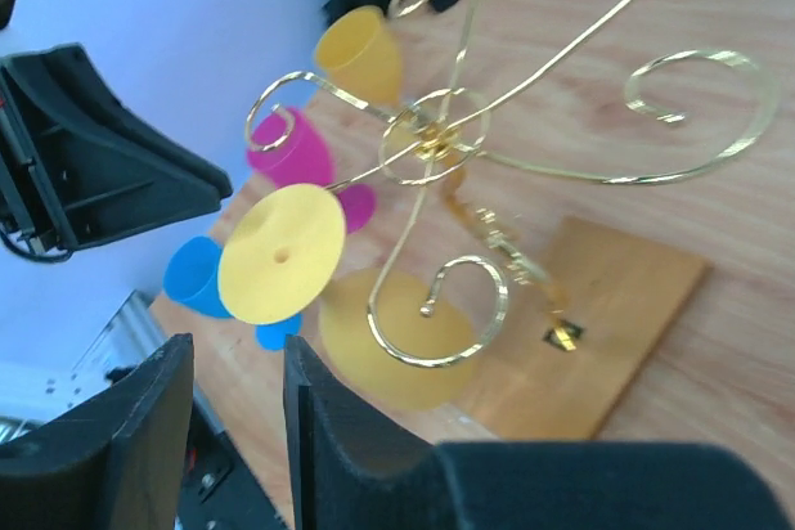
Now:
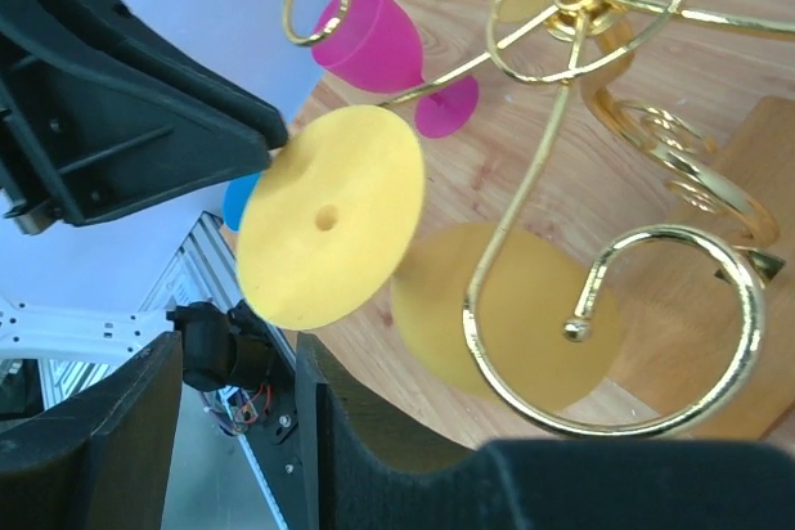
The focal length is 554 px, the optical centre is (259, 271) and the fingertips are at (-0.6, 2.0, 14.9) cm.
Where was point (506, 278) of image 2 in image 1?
[393, 302]
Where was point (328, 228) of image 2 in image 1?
[282, 261]
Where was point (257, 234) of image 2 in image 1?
[232, 263]
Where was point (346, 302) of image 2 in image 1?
[294, 304]
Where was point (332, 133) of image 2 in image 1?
[283, 200]
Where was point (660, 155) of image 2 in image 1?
[490, 241]
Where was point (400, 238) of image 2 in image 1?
[329, 266]
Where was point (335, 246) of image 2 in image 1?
[286, 272]
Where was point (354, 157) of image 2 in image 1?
[298, 216]
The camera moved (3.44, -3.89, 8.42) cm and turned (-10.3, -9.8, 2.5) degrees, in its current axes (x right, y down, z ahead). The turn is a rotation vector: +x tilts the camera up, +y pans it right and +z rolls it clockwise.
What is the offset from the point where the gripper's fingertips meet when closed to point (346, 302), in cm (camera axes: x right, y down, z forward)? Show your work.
Match in image 1: (294, 304)
Lens distortion: small
Without the rotation = (294, 304) rotated by (10.3, 9.8, -2.5) degrees = (391, 200)
Parallax in y = 200 - 302 = -102 px
Pixels from centre = 200 - 271 = -71 px
Depth = (focal length · move down - pixels from centre · move ahead) / parallax = (554 · (-3.89) - (-71) · 8.42) / (-102) = (-2155.06 - (-597.82)) / (-102) = -1557.24 / (-102) = 15.3 cm
Right of the camera = (x - centre x) · depth / focal length = (346 - 259) · 15.3 / 554 = 2.4 cm
Down from the camera = (y - centre y) · depth / focal length = (302 - 271) · 15.3 / 554 = 0.9 cm
From the fingertips = (right, down, depth) - fingertips = (2.4, 0.9, 15.3) - (-0.6, 2.0, 14.9) = (3.0, -1.1, 0.4) cm
Would closing now pinch that exact spot? maybe
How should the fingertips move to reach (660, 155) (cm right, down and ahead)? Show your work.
Match in image 1: (490, 241)
Lens distortion: too large to triangulate
Depth by eye ≈ 24.4 cm
Right of the camera ≈ 17.9 cm
Down from the camera ≈ -5.2 cm
From the fingertips = (right, down, depth) - fingertips = (17.9, -5.2, 24.4) - (-0.6, 2.0, 14.9) = (18.5, -7.2, 9.5) cm
Would closing now pinch that exact spot? no
